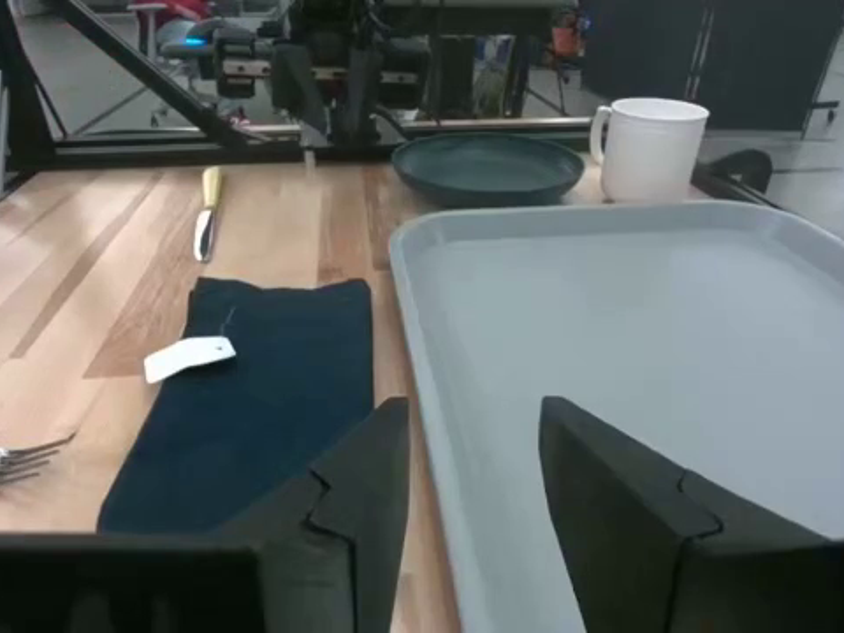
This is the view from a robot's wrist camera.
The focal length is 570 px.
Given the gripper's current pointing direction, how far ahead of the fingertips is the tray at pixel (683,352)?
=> 231 millimeters
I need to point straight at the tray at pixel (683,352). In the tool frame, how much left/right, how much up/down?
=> 152 millimeters to the right / 89 millimeters down
